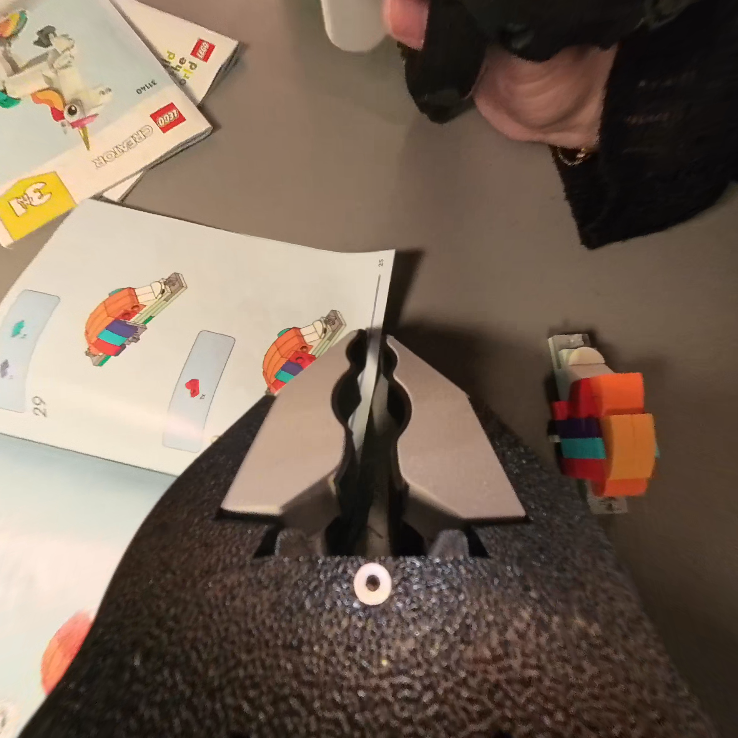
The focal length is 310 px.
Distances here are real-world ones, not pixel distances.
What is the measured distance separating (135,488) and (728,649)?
254 mm

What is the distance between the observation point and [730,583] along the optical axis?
132 mm

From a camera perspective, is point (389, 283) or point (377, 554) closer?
point (377, 554)

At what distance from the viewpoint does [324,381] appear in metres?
0.102

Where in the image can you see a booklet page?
(375, 359)

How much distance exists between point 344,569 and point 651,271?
8.25 inches

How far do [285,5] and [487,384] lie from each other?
0.919 ft

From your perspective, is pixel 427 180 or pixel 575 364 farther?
pixel 427 180

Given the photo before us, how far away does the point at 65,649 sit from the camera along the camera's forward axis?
11.7cm

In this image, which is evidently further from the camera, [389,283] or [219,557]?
[389,283]

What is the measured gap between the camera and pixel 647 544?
0.443ft

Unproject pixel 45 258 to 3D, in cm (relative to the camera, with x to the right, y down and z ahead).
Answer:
(-16.1, -5.5, 15.4)

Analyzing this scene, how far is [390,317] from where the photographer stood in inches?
6.21

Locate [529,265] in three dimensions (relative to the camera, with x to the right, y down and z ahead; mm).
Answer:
(85, -55, 165)

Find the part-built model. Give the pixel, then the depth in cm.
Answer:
[599,423], 12.4 cm

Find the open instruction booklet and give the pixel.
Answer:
(160, 319)

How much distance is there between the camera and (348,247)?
0.166 meters

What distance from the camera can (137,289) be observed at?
14.7 cm

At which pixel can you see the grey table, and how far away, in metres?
[319,191], 0.174 metres

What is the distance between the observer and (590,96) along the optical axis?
5.44 inches

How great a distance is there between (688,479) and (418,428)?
5.83 inches
